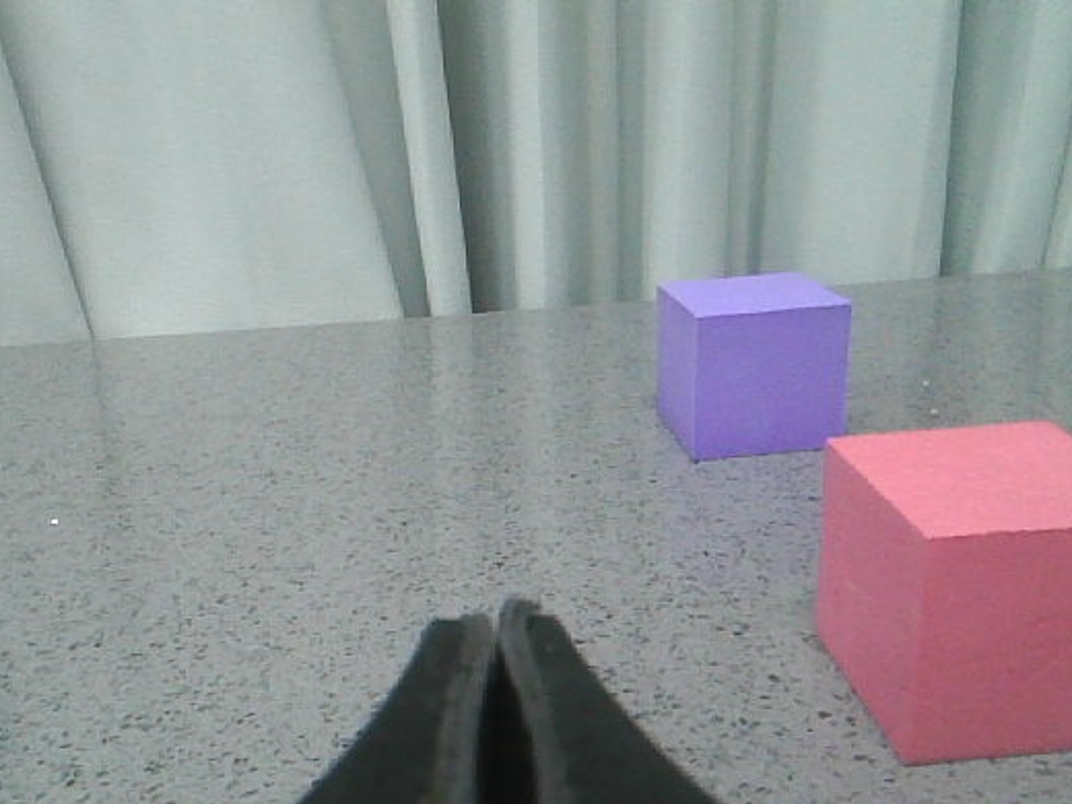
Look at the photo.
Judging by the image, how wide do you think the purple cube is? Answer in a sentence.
To fit around the purple cube, the fingers should spread 3.1 in.
